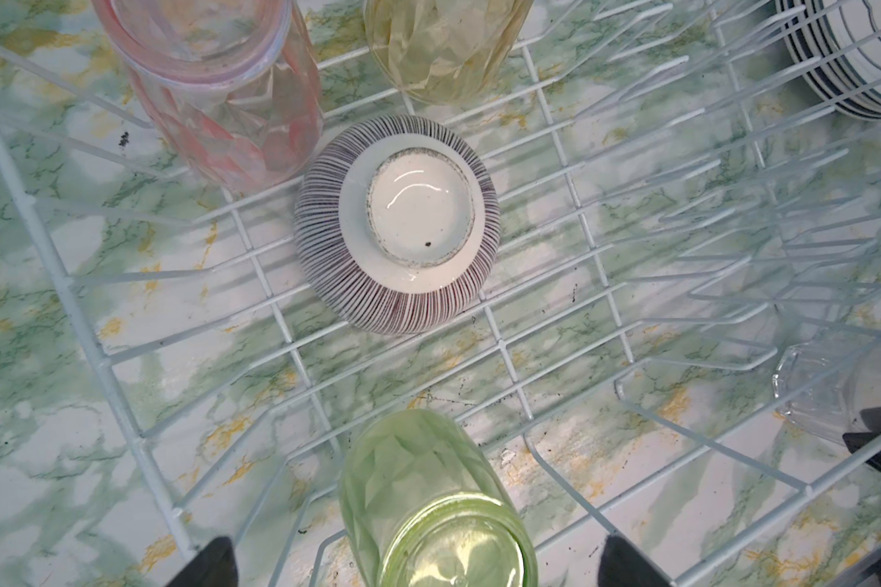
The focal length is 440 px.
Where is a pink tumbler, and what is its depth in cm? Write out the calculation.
Pixel: (196, 8)
Edges: (130, 81), (300, 17)
Span in the image = sqrt((300 - 130)**2 + (81 - 17)**2) = 182 px
True span ~ 6.3 cm
Depth = focal length * true span / span in the image = 440 * 6.3 / 182 = 15.2 cm
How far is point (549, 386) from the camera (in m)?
0.302
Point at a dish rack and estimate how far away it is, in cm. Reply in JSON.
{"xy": [724, 220], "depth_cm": 33.2}
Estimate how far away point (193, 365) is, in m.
0.252
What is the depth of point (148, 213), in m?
0.246
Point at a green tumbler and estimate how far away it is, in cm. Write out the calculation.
Pixel: (438, 536)
Edges: (362, 577), (511, 504)
Span in the image = sqrt((511 - 362)**2 + (577 - 504)**2) = 166 px
True span ~ 6.4 cm
Depth = focal length * true span / span in the image = 440 * 6.4 / 166 = 17.0 cm
